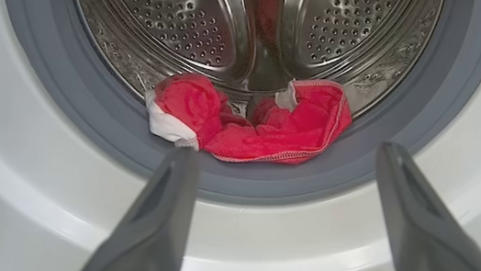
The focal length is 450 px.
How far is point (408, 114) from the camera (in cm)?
35.8
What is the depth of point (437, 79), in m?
0.341
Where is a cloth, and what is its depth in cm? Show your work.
Pixel: (299, 121)
Edges: (149, 115), (349, 124)
Apparent span = sqrt((349 - 149)^2 + (124 - 115)^2) = 200 px
True span: about 17.5 cm
Depth = focal length * true span / apparent span = 450 * 17.5 / 200 = 39.4 cm
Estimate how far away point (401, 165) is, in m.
0.094
